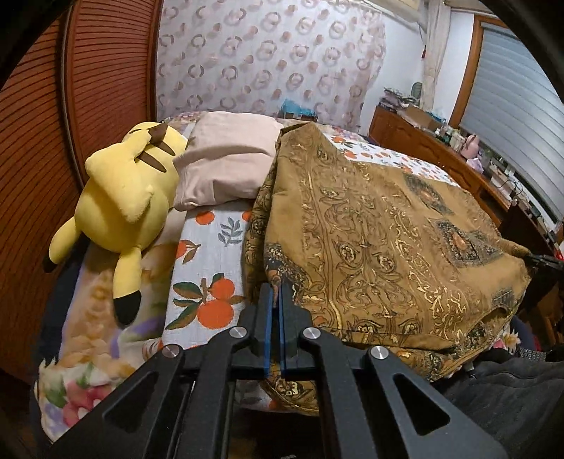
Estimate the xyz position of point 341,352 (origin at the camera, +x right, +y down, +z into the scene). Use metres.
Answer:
(0.022, 0.040, 0.066)

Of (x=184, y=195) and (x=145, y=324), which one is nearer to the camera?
(x=184, y=195)

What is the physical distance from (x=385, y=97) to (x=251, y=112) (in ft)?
4.734

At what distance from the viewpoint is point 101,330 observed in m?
0.287

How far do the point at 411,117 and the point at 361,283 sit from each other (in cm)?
212.7

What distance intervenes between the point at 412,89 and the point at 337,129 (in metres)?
1.421

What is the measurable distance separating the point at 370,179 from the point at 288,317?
0.853ft

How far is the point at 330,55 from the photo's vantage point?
4.858ft

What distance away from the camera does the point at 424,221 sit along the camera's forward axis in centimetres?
24.8

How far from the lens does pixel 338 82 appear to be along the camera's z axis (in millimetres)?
1685

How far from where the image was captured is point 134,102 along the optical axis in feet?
2.381

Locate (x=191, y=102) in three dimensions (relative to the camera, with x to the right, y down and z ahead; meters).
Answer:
(-0.811, -1.278, 1.661)

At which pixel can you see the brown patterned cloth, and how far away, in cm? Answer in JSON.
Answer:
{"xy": [387, 226], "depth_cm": 21.4}

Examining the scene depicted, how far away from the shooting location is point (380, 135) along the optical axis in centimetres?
194.1

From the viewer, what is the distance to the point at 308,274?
0.495ft

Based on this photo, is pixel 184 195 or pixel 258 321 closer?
pixel 258 321

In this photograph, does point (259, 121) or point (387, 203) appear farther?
point (259, 121)

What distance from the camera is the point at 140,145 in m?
0.384
